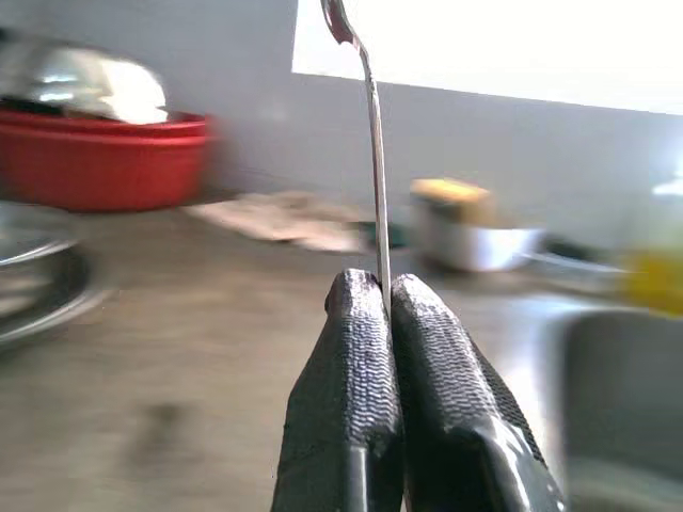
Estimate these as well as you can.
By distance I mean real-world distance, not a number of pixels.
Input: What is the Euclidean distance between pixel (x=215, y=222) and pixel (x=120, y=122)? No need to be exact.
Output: Just about 15 cm.
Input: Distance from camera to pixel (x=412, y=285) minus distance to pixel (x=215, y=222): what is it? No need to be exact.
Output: Depth difference is -43 cm.
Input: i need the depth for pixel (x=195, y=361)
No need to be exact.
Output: 25 cm or so.
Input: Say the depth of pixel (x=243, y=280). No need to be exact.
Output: I'd say 37 cm.
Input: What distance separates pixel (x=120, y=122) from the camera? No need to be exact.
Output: I'd say 46 cm.
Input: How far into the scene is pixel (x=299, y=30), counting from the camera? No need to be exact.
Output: Approximately 62 cm.
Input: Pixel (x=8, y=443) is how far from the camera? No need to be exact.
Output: I'd estimate 18 cm.
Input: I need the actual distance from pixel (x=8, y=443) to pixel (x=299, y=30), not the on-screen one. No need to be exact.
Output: About 60 cm apart.
